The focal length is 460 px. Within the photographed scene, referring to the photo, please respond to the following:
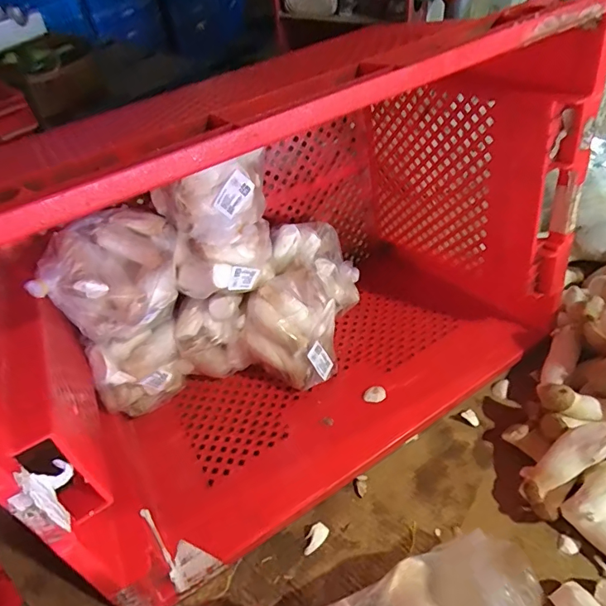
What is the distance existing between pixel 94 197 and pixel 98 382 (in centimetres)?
32.4

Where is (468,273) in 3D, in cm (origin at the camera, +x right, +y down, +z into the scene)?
(23.9, -4.2, 67.1)

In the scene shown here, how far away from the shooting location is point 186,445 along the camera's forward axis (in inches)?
23.70

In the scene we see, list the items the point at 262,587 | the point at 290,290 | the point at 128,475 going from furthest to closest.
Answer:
the point at 290,290 > the point at 128,475 > the point at 262,587

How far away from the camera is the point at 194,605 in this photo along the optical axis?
477 millimetres

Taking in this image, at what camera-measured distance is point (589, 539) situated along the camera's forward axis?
1.528ft

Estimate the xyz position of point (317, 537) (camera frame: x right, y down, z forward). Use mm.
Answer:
(16, 258, 510)

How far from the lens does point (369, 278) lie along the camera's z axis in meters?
0.86

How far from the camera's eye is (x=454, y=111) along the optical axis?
0.55 m

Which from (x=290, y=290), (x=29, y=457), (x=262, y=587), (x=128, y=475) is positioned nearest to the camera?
(x=29, y=457)

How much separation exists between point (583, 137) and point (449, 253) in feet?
0.80

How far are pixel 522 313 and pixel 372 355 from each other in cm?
21.0

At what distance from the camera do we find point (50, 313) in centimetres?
48.5

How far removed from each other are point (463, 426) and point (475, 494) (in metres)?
0.09

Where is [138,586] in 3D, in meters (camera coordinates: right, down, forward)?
(-0.153, 0.265, 0.433)

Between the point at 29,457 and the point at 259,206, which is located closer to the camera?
the point at 29,457

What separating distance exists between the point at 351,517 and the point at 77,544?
0.28 metres

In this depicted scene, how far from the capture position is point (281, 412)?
24.27 inches

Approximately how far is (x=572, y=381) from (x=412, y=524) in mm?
273

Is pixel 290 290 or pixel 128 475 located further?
pixel 290 290

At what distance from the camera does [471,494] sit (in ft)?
1.74

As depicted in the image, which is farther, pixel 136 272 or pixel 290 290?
pixel 290 290

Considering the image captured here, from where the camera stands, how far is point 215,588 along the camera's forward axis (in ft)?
1.59
